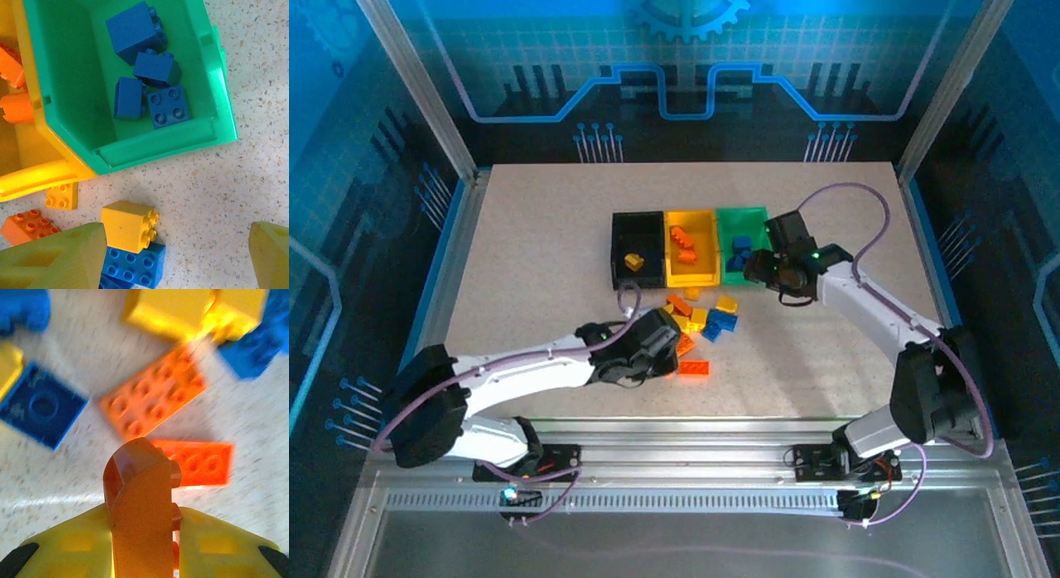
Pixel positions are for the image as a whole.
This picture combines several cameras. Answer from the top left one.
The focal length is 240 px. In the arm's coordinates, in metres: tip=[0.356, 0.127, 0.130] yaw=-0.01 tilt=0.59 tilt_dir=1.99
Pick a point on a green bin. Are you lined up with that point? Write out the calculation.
Green bin: at (58, 72)
Spot straight below the gripper: (213, 195)
Error right in the picture: about -0.100 m
Error up in the picture: about 0.094 m
Picture right, in the arm's axes = (cos(yaw), sin(yaw)) = (cos(-0.01), sin(-0.01)) = (1.000, -0.010)
Picture up, in the arm's axes = (-sin(yaw), cos(yaw)) = (0.010, 1.000)
Move = error right * picture right + error up * picture up = -0.100 * (1.000, -0.010) + 0.094 * (0.010, 1.000) = (-0.099, 0.095) m
Goal = tip + move = (0.356, 0.127) + (-0.099, 0.095) = (0.257, 0.222) m
Length of the move = sqrt((-0.099)^2 + 0.095^2) = 0.137 m
Lined up (within 0.02 m)? 0.137 >= 0.02, so no
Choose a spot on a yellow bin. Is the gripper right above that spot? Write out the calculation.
Yellow bin: at (22, 180)
Spot straight below the gripper: (213, 195)
Error right in the picture: about -0.167 m
Error up in the picture: about 0.013 m
Picture right, in the arm's axes = (cos(yaw), sin(yaw)) = (cos(-0.01), sin(-0.01)) = (1.000, -0.010)
Picture up, in the arm's axes = (-sin(yaw), cos(yaw)) = (0.010, 1.000)
Move = error right * picture right + error up * picture up = -0.167 * (1.000, -0.010) + 0.013 * (0.010, 1.000) = (-0.167, 0.015) m
Goal = tip + move = (0.356, 0.127) + (-0.167, 0.015) = (0.189, 0.142) m
Length of the move = sqrt((-0.167)^2 + 0.015^2) = 0.168 m
Lined up (within 0.02 m)? 0.168 >= 0.02, so no
